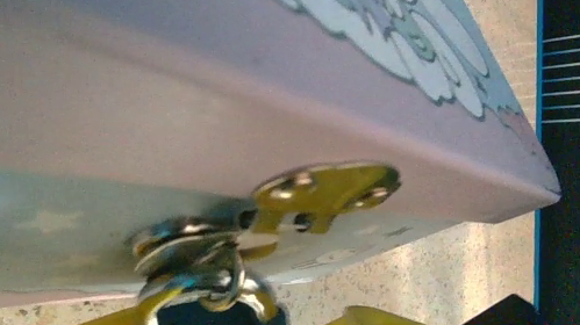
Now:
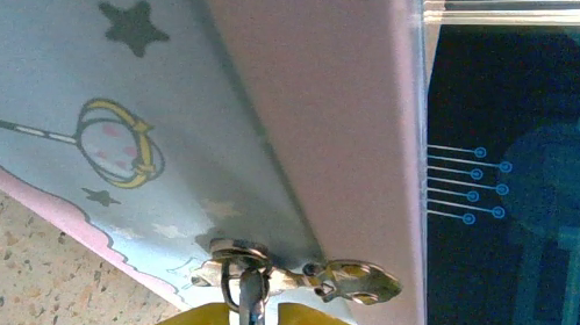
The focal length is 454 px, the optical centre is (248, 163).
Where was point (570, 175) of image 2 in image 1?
out of view
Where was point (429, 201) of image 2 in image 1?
[572, 108]
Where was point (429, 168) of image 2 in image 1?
[564, 68]
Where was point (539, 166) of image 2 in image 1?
out of view
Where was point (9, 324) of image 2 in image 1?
out of view
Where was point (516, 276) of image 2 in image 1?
out of view
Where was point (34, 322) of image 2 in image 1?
out of view
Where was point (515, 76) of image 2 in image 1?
out of view
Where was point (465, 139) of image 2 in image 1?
out of view
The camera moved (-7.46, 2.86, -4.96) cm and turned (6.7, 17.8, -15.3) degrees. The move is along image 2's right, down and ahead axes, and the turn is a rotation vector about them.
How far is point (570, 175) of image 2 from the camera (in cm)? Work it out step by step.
Same point in image 1: out of view, so can't triangulate
Depth by eye ~ 66.8 cm
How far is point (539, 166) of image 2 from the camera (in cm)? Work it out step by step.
Same point in image 1: out of view, so can't triangulate
Depth by eye ~ 68.8 cm
